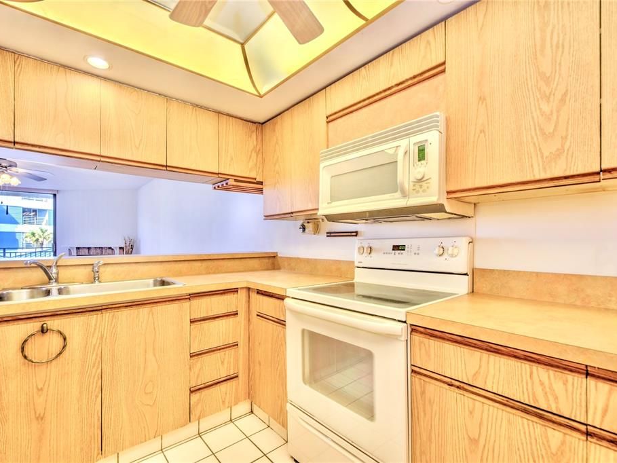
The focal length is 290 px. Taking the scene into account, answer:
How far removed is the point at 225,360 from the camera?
1851mm

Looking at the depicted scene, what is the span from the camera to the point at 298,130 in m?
2.05

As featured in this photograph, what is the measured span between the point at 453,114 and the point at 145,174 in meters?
2.05

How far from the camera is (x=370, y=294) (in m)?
1.41

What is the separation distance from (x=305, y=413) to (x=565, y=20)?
1899 millimetres

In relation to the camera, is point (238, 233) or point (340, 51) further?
point (238, 233)

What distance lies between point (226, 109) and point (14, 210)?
6582 millimetres

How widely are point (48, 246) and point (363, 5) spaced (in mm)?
7945

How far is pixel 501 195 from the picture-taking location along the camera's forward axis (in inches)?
46.8

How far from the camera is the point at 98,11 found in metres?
1.45

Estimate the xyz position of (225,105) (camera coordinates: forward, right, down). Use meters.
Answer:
(2.15, -0.60, -0.93)

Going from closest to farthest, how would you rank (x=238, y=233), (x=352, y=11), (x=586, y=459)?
(x=586, y=459) → (x=352, y=11) → (x=238, y=233)

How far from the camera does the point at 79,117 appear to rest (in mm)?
1721

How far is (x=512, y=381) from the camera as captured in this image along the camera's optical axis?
31.1 inches

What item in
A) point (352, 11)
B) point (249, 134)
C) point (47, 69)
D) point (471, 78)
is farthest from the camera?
point (249, 134)

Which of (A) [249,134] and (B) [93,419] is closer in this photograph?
(B) [93,419]

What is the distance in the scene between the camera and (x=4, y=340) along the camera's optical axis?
49.9 inches

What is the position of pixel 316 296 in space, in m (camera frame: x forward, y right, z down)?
(1.41, 0.05, 0.32)

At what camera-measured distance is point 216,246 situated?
13.1 feet

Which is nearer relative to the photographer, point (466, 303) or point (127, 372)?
point (466, 303)

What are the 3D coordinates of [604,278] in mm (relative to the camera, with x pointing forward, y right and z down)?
(1030, 1113, 177)

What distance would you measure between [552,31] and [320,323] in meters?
1.42

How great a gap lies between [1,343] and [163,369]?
26.8 inches
